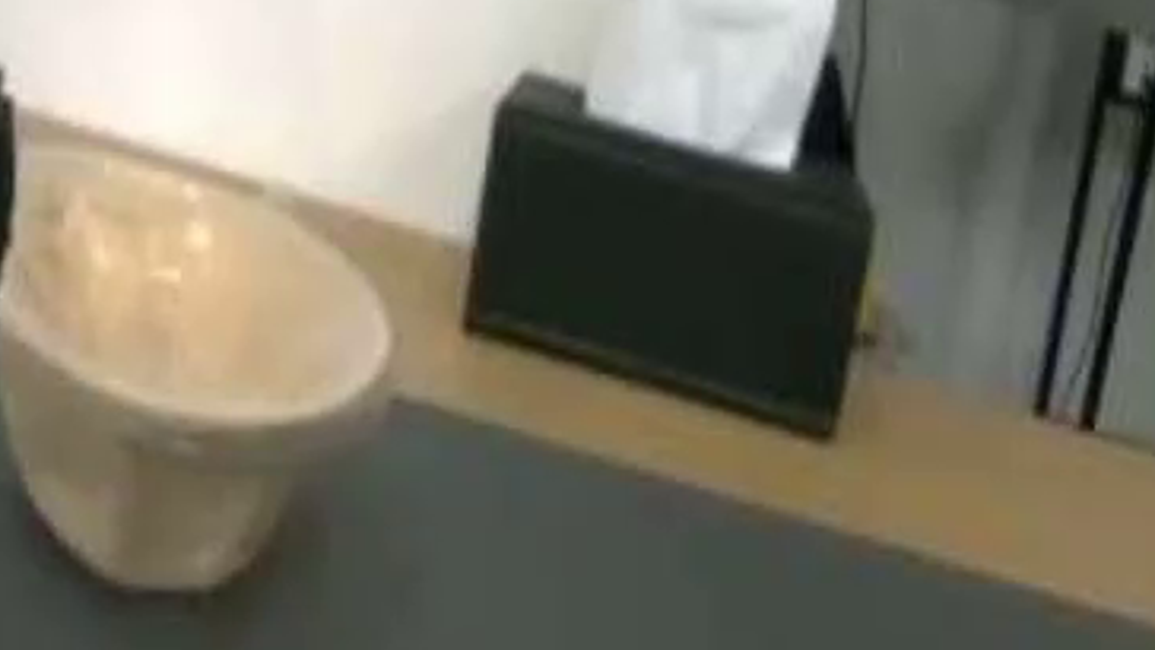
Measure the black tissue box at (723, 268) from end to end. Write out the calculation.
Actual span ≈ 19.0 cm
Edge pixels: (485, 197), (859, 309)
Span in the image = √((859 - 485)² + (309 - 197)²) = 390 px
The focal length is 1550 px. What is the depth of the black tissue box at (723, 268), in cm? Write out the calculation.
Depth = focal length · actual span / span in the image = 1550 · 19.0 / 390 = 75.5 cm
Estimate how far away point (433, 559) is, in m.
0.561
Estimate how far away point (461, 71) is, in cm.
94.8
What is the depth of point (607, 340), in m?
0.784
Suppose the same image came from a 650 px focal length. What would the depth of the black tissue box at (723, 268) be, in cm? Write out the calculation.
Depth = focal length · actual span / span in the image = 650 · 19.0 / 390 = 31.7 cm
